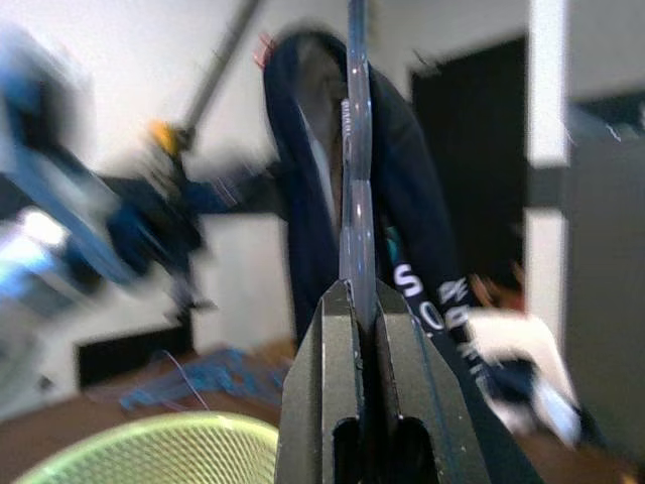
Is the spot at pixel (48, 277) or is the spot at pixel (328, 421) the farther one from the camera?

The spot at pixel (48, 277)

Which sits further from the lens, the spot at pixel (426, 383) or the spot at pixel (54, 295)?

The spot at pixel (54, 295)

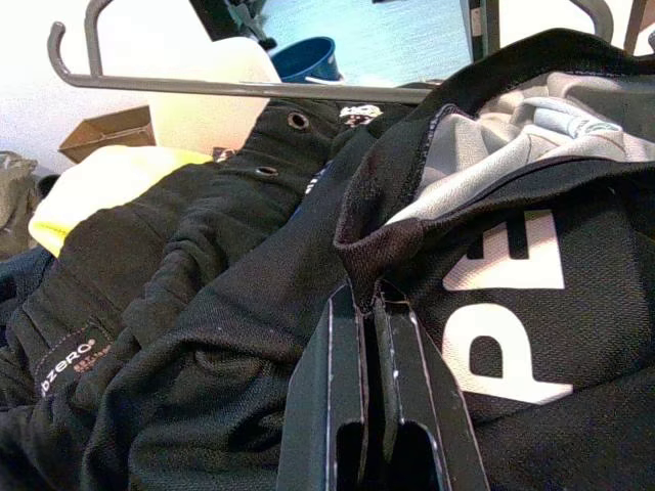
Is the spot at pixel (544, 234) or is the spot at pixel (58, 413) the farther one from the camera?

The spot at pixel (58, 413)

Which sits further from the lens, the spot at pixel (459, 441) or the spot at pixel (230, 185)?

The spot at pixel (230, 185)

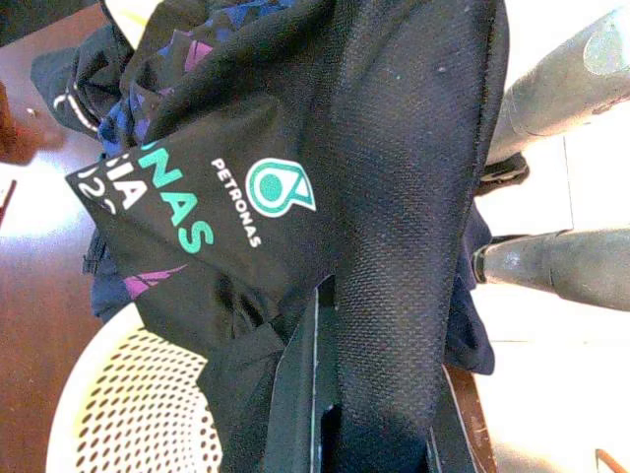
Is the spot at pixel (177, 171) or is the spot at pixel (216, 42) the farther one from the camera?

The spot at pixel (216, 42)

Which sits further from the lens, the spot at pixel (83, 55) or the spot at pixel (447, 144)?

The spot at pixel (83, 55)

